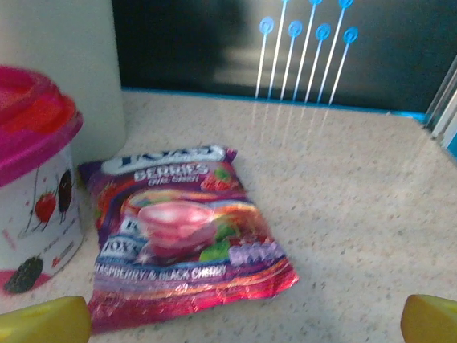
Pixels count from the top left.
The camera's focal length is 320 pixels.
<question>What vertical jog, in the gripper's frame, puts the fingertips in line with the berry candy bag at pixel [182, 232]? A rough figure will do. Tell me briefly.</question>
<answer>You'd move 0.04 m down.</answer>
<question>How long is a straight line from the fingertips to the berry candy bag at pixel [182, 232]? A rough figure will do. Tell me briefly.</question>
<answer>Around 0.11 m, I'd say.</answer>
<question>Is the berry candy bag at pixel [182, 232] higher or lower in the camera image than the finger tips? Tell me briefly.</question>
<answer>In the camera image, the berry candy bag at pixel [182, 232] appears higher than the finger tips.</answer>
